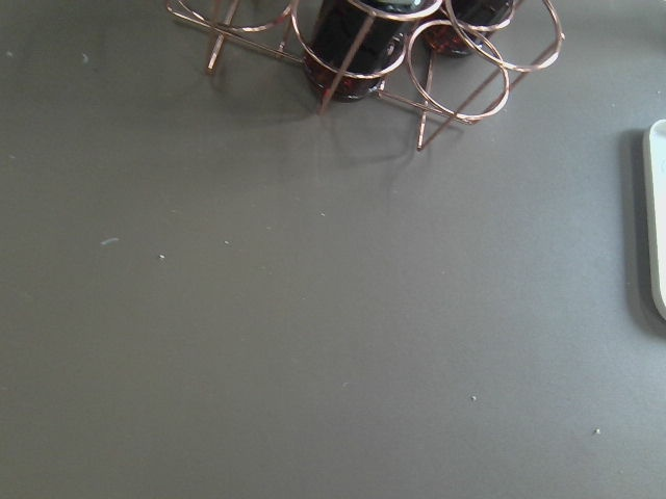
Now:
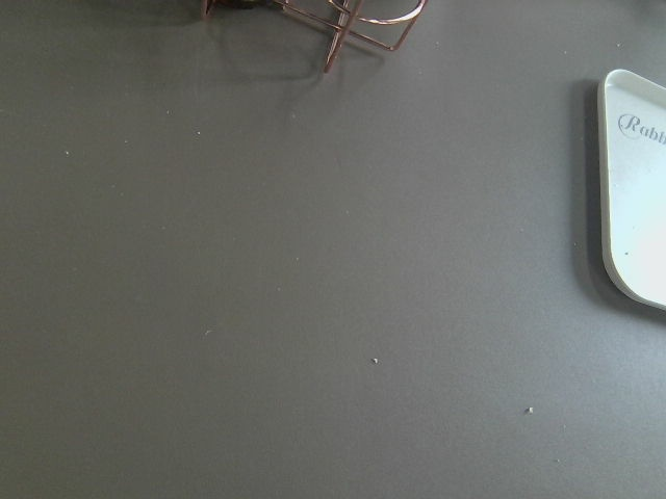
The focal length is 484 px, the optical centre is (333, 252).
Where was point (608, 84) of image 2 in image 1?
[652, 134]
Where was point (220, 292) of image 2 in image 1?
[352, 349]
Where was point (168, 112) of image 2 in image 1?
[298, 199]
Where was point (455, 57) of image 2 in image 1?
[520, 122]
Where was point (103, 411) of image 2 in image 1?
[278, 450]
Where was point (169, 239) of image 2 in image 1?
[310, 308]
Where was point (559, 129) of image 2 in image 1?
[611, 179]
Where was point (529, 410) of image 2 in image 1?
[596, 431]
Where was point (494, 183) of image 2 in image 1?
[559, 235]
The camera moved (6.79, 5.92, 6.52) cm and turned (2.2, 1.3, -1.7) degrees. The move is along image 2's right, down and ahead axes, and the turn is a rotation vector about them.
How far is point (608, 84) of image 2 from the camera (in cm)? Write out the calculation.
Same point in image 1: (652, 134)
Lens distortion: small
Corrected for the turn = (652, 134) rotated by (-2.2, -1.3, 1.7) degrees = (637, 164)
Parallax in y = 164 - 84 = 80 px
Pixels from centre = 164 - 252 = -88 px
Depth = (focal length * move down - pixels from centre * move ahead) / parallax = (484 * 5.92 - (-88) * 6.52) / 80 = (2865.28 - (-573.76)) / 80 = 3439.04 / 80 = 43.0 cm
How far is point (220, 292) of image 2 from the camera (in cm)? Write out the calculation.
Same point in image 1: (352, 349)
Lens distortion: small
Corrected for the turn = (352, 349) rotated by (-2.2, -1.3, 1.7) degrees = (338, 369)
Parallax in x = 338 - 220 = 118 px
Pixels from centre = 338 - 333 = 5 px
Depth = (focal length * move right - pixels from centre * move ahead) / parallax = (484 * 6.79 - 5 * 6.52) / 118 = (3286.36 - 32.6) / 118 = 3253.76 / 118 = 27.6 cm
